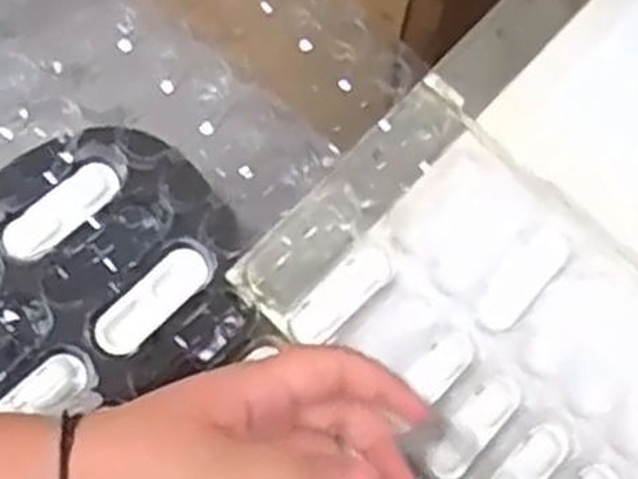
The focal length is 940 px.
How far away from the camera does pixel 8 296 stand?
423mm

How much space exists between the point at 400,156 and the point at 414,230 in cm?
4.2

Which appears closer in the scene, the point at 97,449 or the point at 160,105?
the point at 97,449

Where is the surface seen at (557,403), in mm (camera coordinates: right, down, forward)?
(123, 85, 488)

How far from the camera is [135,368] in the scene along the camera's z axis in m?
0.429

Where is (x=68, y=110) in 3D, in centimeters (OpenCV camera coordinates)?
(-12.1, -6.2, 44.9)

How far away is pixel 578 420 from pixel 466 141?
16.1 centimetres

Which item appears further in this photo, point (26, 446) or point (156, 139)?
point (156, 139)

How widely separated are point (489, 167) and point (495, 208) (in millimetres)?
25

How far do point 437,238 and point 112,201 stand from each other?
17.1cm

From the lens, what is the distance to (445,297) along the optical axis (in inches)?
19.34

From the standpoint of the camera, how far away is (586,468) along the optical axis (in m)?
0.474

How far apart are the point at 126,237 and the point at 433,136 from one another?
175 millimetres

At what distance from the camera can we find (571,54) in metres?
0.543

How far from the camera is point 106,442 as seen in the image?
1.144 feet

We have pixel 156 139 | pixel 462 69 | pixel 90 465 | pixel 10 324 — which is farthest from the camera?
pixel 462 69

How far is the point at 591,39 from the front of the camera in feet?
1.792

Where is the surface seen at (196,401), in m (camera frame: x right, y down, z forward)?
(-0.047, 0.062, 0.361)

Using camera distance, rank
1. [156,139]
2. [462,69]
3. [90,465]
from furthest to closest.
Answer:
1. [462,69]
2. [156,139]
3. [90,465]

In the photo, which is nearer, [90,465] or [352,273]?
[90,465]

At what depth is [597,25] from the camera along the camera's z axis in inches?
21.56

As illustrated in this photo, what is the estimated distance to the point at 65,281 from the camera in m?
0.439
